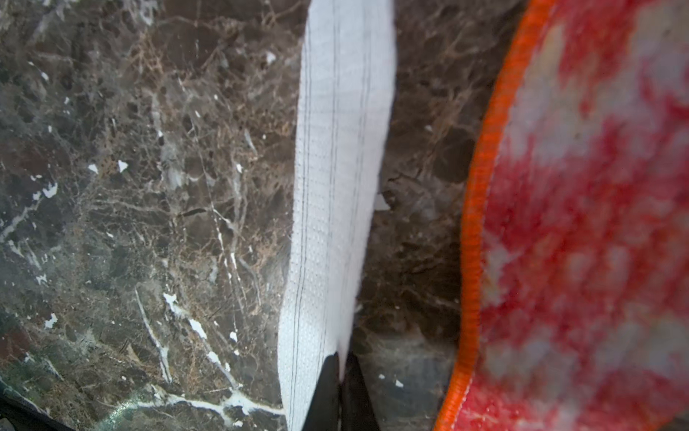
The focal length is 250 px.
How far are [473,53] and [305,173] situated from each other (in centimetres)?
6.8

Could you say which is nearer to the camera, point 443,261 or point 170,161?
point 443,261

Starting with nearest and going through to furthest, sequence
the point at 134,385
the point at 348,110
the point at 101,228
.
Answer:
the point at 348,110 < the point at 101,228 < the point at 134,385

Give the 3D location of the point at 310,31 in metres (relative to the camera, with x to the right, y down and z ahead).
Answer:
(-0.013, -0.061, 0.091)

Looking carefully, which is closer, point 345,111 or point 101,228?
point 345,111

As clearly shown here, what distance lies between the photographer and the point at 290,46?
95 millimetres

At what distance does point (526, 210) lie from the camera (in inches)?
2.95

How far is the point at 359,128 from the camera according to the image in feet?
0.30

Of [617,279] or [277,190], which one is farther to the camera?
[277,190]

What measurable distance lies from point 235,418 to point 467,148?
7.92 inches

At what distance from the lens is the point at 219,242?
129 millimetres

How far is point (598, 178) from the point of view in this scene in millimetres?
68

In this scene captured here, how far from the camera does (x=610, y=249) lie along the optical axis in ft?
0.23

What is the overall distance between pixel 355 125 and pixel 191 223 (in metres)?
0.10

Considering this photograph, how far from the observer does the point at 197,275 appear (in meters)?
0.14

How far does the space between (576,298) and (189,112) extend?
16.4cm

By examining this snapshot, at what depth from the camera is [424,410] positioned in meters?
0.11

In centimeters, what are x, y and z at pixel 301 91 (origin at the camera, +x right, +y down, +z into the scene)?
(-1.7, -4.4, 9.7)

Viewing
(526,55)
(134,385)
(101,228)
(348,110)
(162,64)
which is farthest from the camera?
(134,385)

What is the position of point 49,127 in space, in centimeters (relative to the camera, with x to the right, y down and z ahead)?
(-18.7, -5.2, 15.3)

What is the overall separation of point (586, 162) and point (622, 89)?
0.02 meters

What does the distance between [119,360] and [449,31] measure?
0.29 metres

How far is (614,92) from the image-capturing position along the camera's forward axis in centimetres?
6.4
